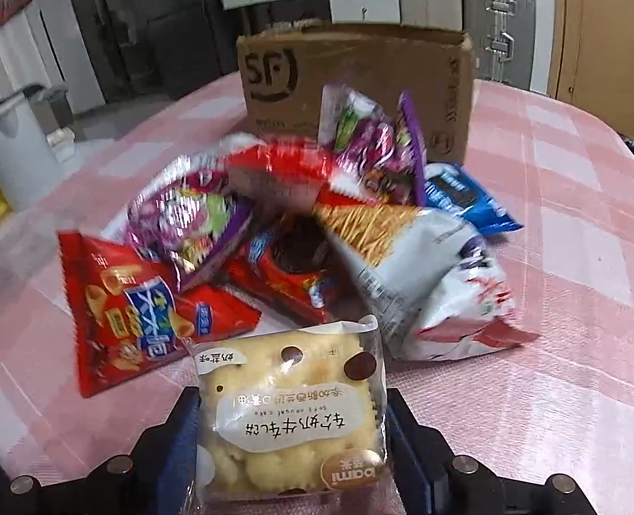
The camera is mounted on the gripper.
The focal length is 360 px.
Who's farther from the camera here, the yellow cake packet at (292, 423) or the spot at pixel (503, 121)?
spot at pixel (503, 121)
Who's farther from the camera here, the spot at pixel (420, 258) or the spot at pixel (344, 422)?
spot at pixel (420, 258)
Who's farther from the camera here, the spot at pixel (6, 249) or the spot at pixel (152, 101)?
spot at pixel (152, 101)
Who's farther from the camera here, the spot at pixel (512, 202) or the spot at pixel (577, 356)?
spot at pixel (512, 202)
